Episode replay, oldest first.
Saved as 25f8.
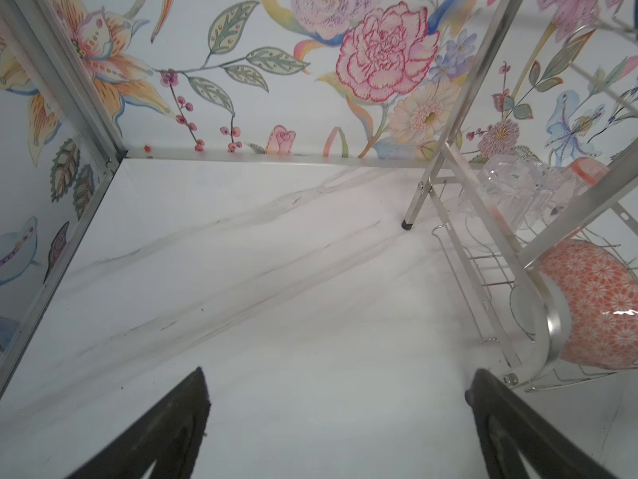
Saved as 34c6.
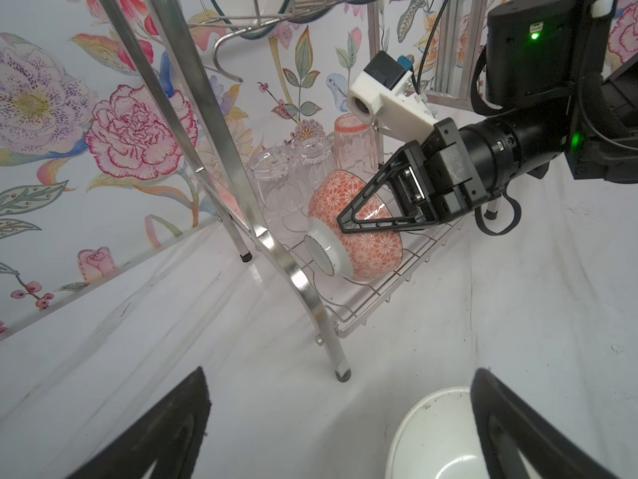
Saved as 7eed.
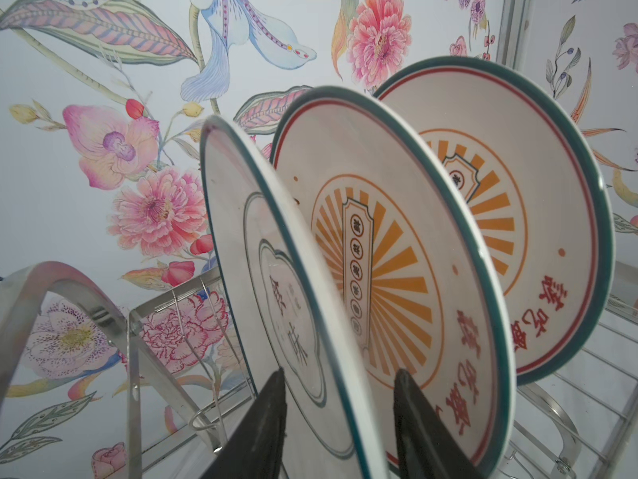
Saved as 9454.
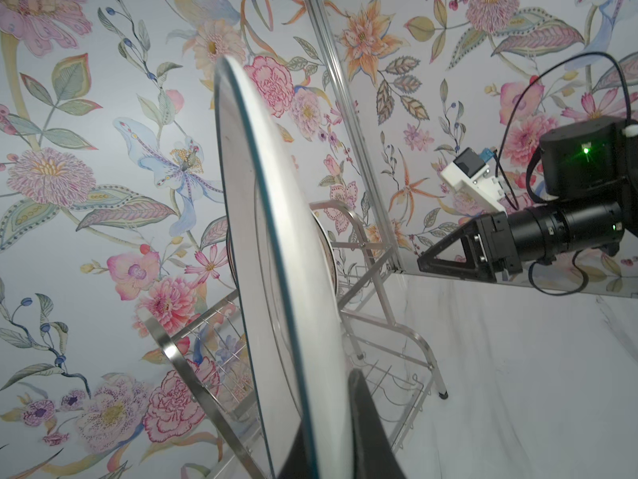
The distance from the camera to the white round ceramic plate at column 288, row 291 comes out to 6.5 cm.
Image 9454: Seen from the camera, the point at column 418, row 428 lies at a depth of 49.5 cm.
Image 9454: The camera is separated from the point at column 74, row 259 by 51.2 cm.
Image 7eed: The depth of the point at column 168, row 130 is 34.6 cm.
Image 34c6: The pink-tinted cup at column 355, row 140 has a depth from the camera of 39.9 cm.
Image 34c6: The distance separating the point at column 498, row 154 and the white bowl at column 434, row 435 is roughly 21.0 cm.
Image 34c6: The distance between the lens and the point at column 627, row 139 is 16.8 cm.
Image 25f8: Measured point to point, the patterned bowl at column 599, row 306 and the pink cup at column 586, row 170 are 22.2 cm apart.
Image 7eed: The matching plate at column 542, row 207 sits 12.1 cm from the camera.
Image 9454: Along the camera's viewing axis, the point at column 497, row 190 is 30.8 cm out.
